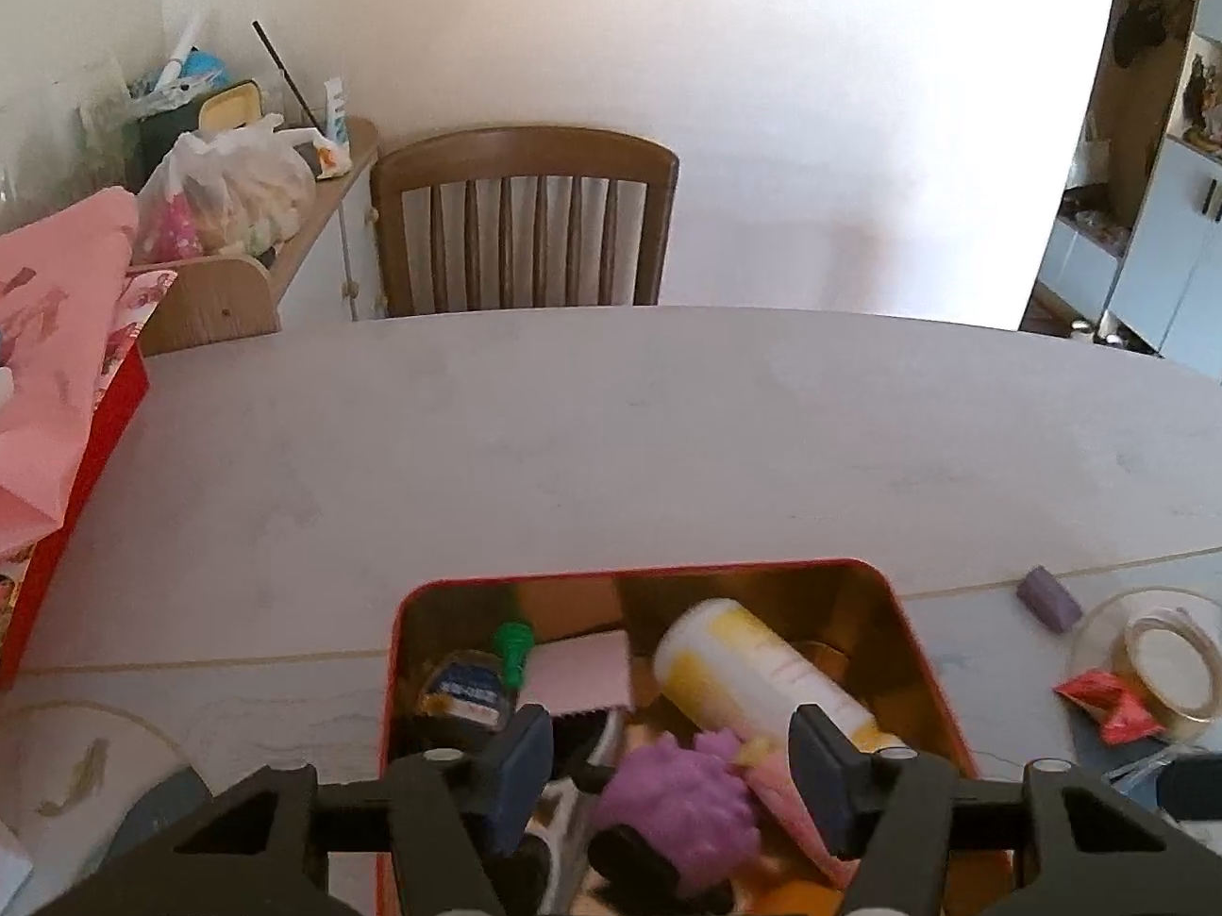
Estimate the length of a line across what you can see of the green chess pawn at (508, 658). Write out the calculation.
Actual span ≈ 2.4 cm
Endpoints: (503, 681), (519, 620)
Apparent span = √((519 − 503)² + (681 − 620)²) = 63 px
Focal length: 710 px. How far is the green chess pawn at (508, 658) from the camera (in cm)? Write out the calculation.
Distance from the camera = focal length × actual span ÷ apparent span = 710 × 2.4 ÷ 63 = 27.0 cm
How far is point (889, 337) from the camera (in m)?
0.541
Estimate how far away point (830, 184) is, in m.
1.088
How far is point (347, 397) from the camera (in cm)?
41.7
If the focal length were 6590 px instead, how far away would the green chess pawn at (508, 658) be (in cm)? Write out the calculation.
Distance from the camera = focal length × actual span ÷ apparent span = 6590 × 2.4 ÷ 63 = 251.0 cm
